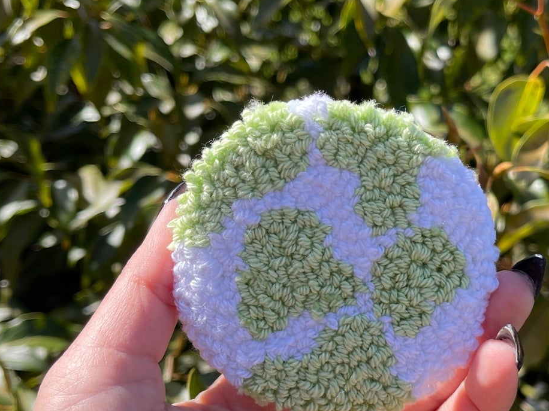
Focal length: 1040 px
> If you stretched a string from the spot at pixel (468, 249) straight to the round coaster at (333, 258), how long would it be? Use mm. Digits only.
37
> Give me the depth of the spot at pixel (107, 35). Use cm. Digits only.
36.1
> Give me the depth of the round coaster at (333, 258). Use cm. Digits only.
28.0
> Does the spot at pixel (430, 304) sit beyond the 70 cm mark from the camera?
Nope
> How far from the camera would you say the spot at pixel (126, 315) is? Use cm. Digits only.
26.7
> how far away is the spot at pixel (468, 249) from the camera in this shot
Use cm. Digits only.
28.3
